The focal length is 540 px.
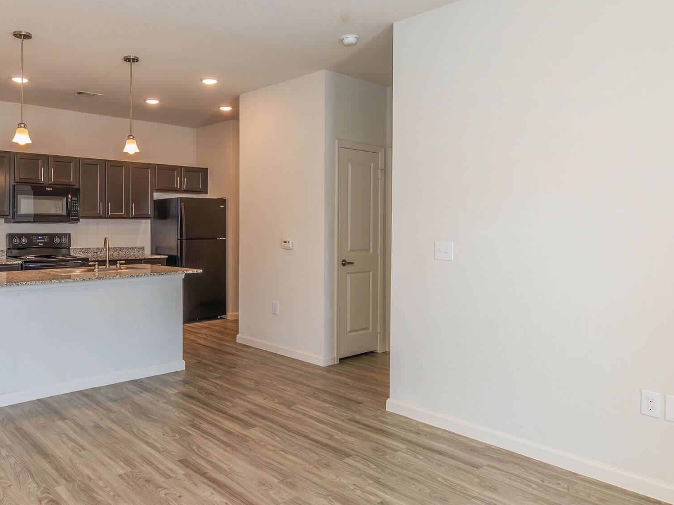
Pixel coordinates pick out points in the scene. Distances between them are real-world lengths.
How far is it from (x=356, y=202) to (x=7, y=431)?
10.8 ft

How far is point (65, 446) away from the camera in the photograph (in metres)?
2.95

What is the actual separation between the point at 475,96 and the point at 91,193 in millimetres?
4720

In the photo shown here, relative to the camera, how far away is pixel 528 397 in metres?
3.06

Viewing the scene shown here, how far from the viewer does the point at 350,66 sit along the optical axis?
4.60 m

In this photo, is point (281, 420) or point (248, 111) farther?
point (248, 111)

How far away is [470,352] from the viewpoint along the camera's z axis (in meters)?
3.29

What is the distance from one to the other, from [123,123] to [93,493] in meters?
5.40

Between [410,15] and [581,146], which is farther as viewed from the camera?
[410,15]

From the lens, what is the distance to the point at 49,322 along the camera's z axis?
12.4ft

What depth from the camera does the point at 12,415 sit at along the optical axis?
3395 mm

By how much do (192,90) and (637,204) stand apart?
4.17 meters

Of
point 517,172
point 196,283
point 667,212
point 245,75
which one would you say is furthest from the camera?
point 196,283

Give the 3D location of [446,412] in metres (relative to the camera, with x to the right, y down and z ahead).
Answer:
(0.67, 1.00, 3.42)

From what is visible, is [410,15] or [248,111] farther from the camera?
[248,111]

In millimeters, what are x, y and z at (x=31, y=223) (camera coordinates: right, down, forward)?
(-3503, -330, 5924)

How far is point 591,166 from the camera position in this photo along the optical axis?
2818mm

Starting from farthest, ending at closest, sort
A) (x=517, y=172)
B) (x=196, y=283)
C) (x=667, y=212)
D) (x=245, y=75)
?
(x=196, y=283), (x=245, y=75), (x=517, y=172), (x=667, y=212)

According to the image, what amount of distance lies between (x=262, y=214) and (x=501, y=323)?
9.58 feet

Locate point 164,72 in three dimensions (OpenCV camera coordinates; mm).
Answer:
(-1543, -1603, 4679)

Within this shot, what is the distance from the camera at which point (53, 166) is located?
5.81 m

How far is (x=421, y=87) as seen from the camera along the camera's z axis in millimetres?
3487

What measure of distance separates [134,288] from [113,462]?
1.77m
